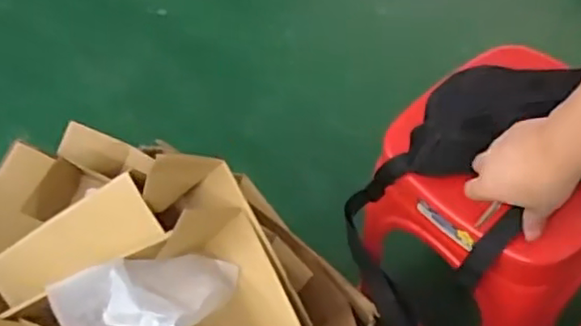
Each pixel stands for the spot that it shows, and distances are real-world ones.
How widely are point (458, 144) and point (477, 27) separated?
103.5cm

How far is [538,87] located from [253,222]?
33.6 centimetres

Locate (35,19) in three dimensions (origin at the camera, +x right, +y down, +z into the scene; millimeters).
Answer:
(-653, -368, 1751)

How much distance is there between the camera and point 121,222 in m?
0.619

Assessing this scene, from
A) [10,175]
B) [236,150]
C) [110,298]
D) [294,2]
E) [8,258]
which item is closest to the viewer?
[110,298]

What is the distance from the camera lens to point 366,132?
4.498 feet

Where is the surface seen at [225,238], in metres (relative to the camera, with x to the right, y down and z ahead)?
(-0.064, 0.075, 0.649)

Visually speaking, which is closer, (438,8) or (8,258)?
(8,258)

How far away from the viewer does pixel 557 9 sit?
1.616 metres

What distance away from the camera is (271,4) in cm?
164.6

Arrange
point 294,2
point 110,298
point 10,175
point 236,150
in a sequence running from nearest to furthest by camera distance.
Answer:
1. point 110,298
2. point 10,175
3. point 236,150
4. point 294,2

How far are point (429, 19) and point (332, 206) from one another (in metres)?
0.597

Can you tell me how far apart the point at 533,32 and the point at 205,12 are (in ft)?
2.793

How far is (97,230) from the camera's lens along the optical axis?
62.4cm

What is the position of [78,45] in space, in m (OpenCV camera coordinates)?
(-0.542, -0.301, 1.742)

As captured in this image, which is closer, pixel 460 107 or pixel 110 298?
pixel 110 298

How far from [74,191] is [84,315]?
0.610 ft

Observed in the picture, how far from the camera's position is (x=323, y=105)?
1429 millimetres

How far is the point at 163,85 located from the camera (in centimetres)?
147.7

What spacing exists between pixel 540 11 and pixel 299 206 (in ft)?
2.710

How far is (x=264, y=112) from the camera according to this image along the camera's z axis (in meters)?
1.403

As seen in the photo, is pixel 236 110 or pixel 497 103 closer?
pixel 497 103

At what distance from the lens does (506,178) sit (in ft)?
1.913
